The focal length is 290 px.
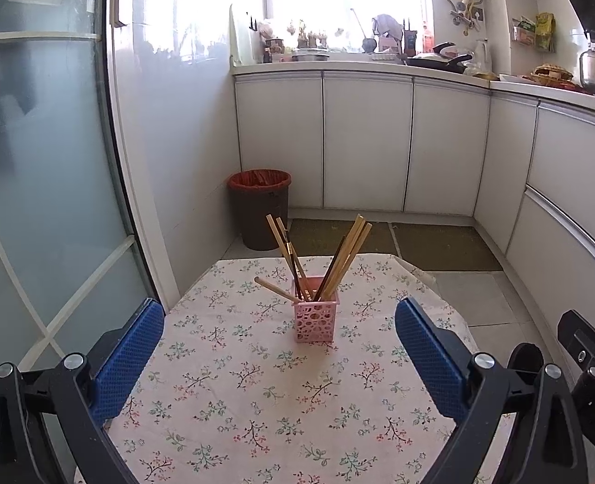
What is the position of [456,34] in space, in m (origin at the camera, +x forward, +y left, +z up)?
(1.211, -1.016, 1.247)

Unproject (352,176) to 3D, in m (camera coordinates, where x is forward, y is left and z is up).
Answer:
(1.277, -0.256, 0.297)

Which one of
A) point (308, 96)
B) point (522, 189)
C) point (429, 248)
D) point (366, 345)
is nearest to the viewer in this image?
point (366, 345)

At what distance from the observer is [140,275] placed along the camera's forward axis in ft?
1.59

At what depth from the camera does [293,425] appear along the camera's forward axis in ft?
1.15

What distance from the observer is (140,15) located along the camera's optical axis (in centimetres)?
44.7

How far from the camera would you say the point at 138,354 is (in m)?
0.09

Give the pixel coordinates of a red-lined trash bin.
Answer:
(260, 208)

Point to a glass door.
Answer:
[17, 197]

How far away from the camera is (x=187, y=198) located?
2.793 ft

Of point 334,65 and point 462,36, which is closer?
point 334,65

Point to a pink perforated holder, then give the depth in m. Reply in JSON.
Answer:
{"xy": [315, 320], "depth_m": 0.464}

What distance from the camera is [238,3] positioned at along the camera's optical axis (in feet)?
3.22

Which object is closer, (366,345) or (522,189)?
(366,345)

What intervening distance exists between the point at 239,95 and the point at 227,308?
981 mm

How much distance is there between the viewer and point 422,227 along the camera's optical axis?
1.35 metres

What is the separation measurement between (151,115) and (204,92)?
33.6 centimetres

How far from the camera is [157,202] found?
69.4cm

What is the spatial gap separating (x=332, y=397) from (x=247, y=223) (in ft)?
2.89

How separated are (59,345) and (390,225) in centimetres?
137.6

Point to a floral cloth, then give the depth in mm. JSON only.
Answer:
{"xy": [262, 405], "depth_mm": 379}
